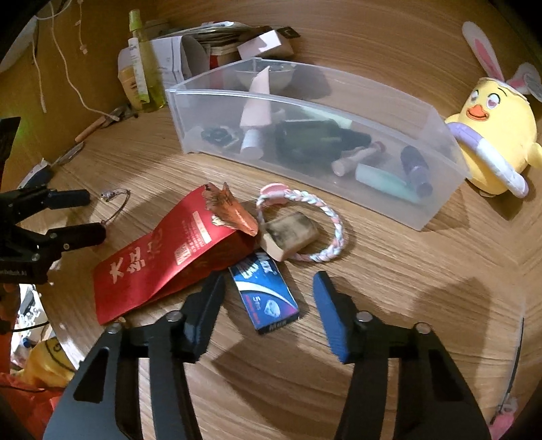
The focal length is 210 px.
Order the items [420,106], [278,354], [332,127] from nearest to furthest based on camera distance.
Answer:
[278,354]
[332,127]
[420,106]

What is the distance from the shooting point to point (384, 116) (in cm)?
21.6

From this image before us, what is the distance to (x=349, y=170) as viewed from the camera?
143 millimetres

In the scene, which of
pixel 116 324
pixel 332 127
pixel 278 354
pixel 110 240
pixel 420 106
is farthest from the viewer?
pixel 420 106

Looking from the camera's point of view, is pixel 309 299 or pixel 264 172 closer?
pixel 309 299

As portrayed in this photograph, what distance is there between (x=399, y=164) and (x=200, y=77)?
203 millimetres

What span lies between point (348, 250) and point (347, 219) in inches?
1.11

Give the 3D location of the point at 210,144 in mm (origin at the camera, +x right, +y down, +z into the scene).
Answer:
(-56, -79, 192)

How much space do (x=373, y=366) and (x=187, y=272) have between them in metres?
0.104

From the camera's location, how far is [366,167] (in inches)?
5.24

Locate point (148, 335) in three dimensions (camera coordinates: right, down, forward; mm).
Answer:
(-48, 45, 66)

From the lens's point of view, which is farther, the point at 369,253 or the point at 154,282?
the point at 369,253

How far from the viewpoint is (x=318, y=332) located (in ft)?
0.353

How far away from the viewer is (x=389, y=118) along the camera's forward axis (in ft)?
0.702

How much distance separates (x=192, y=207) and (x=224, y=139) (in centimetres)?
8.3

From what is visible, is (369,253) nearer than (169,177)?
Yes

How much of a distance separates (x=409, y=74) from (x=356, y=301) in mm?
365

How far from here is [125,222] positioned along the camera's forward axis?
0.512ft

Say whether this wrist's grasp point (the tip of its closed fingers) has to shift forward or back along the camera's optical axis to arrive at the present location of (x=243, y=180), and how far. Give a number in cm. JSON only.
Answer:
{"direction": "forward", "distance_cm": 5.4}

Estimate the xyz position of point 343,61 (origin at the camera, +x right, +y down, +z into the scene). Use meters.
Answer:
(0.133, -0.283, 0.263)

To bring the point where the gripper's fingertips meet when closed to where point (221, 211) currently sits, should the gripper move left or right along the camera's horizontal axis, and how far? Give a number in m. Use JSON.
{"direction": "left", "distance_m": 0.028}

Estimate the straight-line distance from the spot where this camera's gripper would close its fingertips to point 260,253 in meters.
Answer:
0.020

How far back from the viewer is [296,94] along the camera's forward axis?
9.97 inches

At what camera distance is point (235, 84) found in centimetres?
22.6

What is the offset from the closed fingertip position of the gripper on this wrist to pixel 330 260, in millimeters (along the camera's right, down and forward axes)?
(42, -12, 7)

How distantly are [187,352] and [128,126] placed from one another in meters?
0.379

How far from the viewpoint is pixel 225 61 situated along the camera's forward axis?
0.268 m
